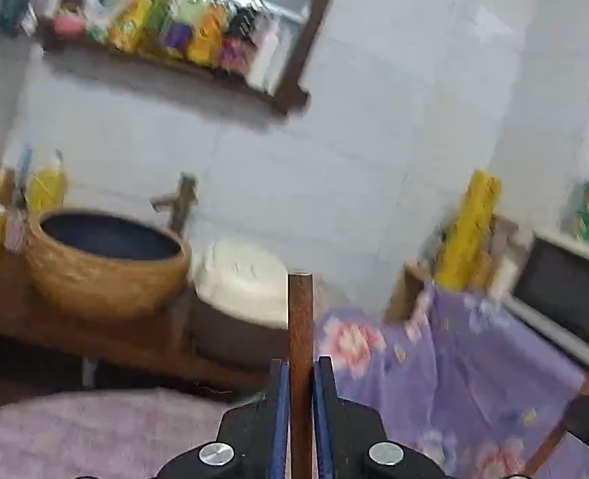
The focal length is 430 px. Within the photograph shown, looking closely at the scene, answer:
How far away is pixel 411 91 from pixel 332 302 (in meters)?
0.690

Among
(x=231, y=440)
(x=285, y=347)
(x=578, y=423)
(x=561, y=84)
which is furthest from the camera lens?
(x=561, y=84)

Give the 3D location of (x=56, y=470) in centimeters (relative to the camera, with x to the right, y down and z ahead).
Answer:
(-28.9, 27.2, 40.6)

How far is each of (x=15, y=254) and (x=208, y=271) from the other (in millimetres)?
556

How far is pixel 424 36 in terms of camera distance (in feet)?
3.957

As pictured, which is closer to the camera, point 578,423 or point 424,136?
point 578,423

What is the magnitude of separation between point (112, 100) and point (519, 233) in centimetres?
118.2

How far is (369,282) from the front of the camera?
4.565 ft

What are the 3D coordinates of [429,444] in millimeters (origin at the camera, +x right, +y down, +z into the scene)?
(338, 510, 959)

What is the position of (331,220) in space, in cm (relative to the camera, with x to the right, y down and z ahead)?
(11.1, -5.7, 129.6)

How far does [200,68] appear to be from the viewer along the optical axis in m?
0.996

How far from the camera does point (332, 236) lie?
1311 mm

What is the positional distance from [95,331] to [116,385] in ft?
0.969

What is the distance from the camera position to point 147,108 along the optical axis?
3.510 ft

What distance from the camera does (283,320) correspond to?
787mm

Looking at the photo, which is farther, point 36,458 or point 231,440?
point 36,458

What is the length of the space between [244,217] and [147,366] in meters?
0.574

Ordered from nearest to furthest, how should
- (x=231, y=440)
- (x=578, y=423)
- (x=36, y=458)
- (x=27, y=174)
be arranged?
1. (x=231, y=440)
2. (x=578, y=423)
3. (x=36, y=458)
4. (x=27, y=174)

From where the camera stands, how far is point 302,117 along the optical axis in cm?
118.9

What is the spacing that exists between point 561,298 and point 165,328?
916mm

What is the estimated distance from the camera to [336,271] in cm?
134.9

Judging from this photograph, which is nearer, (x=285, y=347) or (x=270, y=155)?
(x=285, y=347)

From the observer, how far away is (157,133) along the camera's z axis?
1095 millimetres
